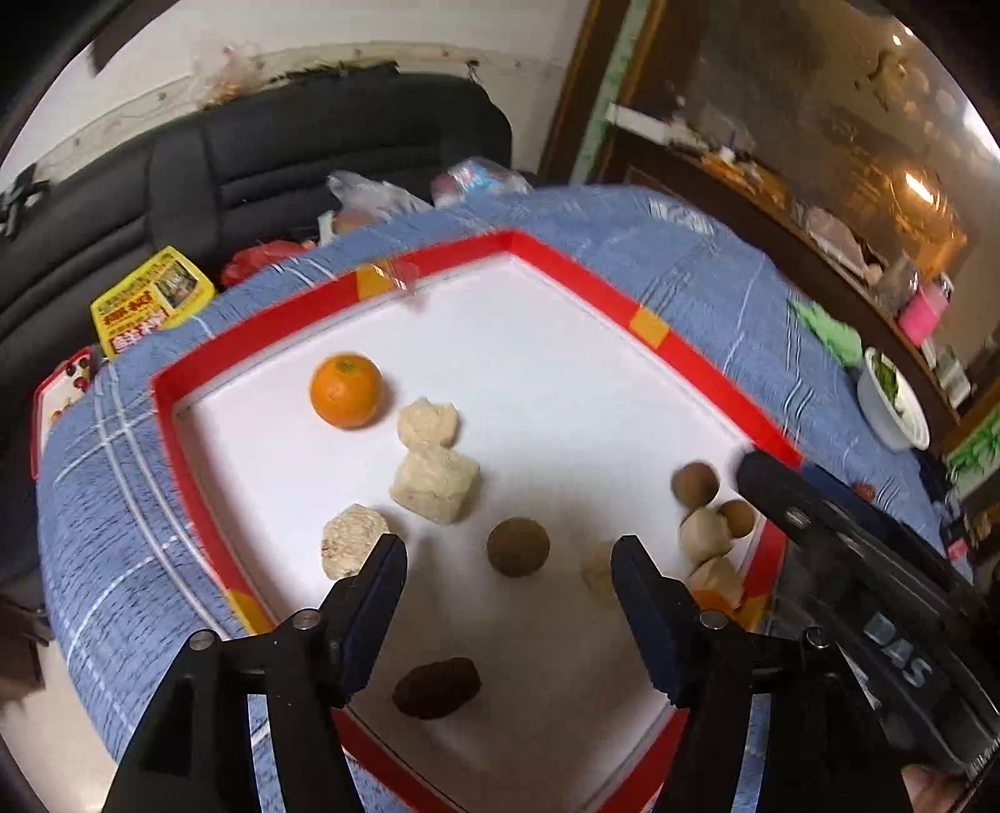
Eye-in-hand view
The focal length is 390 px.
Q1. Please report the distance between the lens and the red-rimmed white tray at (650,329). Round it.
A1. The red-rimmed white tray at (650,329) sits about 23 centimeters away.

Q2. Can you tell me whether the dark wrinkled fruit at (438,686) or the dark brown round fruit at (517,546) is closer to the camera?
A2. The closer one is the dark wrinkled fruit.

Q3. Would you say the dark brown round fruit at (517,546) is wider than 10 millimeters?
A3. Yes.

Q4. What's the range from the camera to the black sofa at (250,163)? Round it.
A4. It's roughly 58 centimeters from the lens.

